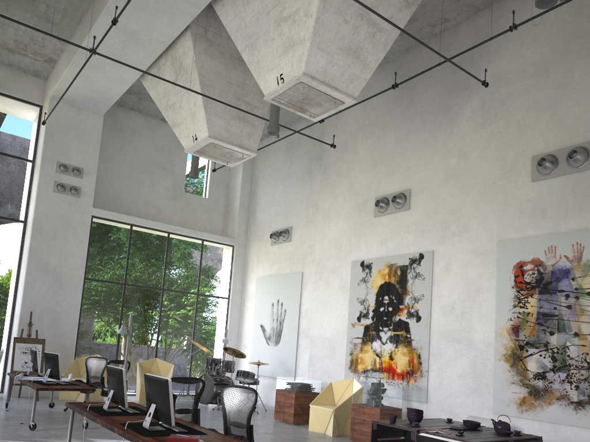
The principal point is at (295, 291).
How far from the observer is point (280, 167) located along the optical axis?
15.8 m

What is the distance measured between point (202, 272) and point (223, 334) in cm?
565

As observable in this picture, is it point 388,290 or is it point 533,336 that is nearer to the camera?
point 533,336

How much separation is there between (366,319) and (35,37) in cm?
1025

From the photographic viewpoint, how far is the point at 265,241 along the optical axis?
16004mm

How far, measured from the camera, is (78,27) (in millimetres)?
11389

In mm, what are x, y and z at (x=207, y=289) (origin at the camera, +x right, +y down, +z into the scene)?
(-6342, -154, 36769)

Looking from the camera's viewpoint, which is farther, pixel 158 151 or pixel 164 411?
pixel 158 151

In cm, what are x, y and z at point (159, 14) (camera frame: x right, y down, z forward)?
(-258, -528, 966)

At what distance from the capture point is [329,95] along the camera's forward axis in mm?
8458

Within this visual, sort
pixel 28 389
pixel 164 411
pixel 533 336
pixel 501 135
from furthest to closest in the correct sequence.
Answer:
pixel 28 389 → pixel 501 135 → pixel 533 336 → pixel 164 411

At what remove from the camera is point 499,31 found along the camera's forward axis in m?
9.60

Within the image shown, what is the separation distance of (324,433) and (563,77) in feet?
25.6

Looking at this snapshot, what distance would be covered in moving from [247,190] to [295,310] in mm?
5035

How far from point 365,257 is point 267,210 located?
5431 millimetres

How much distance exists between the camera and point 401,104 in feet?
37.4

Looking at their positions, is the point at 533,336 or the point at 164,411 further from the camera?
the point at 533,336

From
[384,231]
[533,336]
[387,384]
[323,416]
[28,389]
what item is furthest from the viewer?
[387,384]

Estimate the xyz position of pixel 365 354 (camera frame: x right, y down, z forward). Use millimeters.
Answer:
(1559, 1402, 11268)

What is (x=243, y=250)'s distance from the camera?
54.9 feet

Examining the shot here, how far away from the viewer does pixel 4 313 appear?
80.7 feet

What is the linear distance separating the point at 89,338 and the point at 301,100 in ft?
90.8

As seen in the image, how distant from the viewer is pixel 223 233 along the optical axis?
17.2 m
